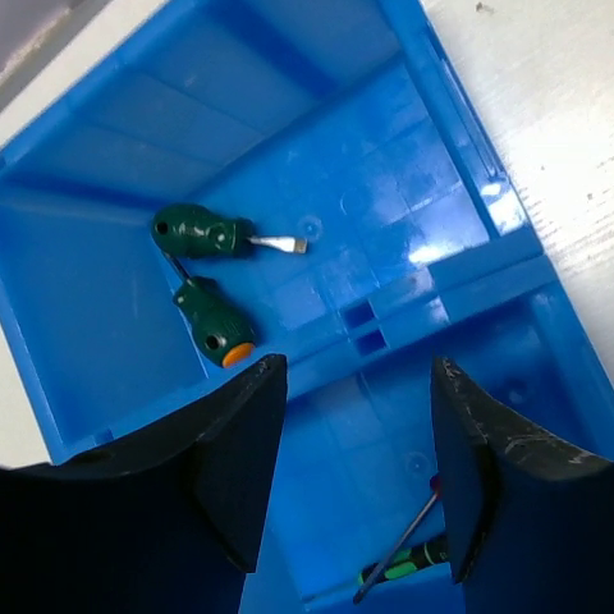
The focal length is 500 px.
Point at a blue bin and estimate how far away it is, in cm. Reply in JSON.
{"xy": [316, 120], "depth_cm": 29.4}
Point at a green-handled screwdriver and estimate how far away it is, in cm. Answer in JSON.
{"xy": [223, 335], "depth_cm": 28.8}
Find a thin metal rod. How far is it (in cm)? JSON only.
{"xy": [385, 562], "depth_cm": 29.0}
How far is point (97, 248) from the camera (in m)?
0.29
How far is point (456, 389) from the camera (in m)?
0.11
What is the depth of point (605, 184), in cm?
24.8
